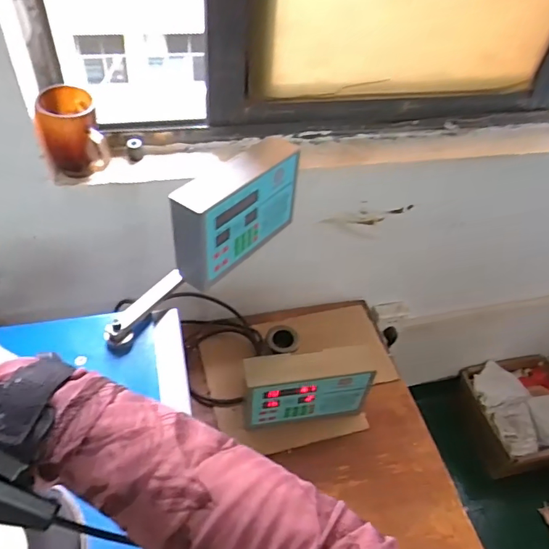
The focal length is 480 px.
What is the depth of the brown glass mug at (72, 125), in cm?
72.3
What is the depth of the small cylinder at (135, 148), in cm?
78.5
